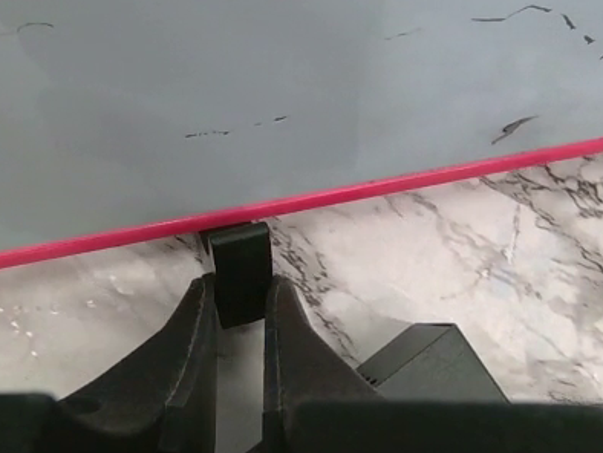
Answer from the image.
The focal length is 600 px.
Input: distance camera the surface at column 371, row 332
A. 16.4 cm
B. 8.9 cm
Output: A.
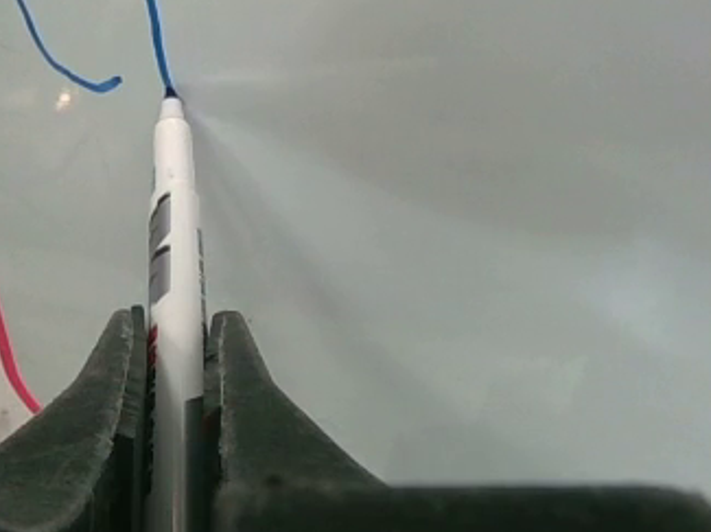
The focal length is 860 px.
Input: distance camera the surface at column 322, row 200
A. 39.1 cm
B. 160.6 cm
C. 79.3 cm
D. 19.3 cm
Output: D.
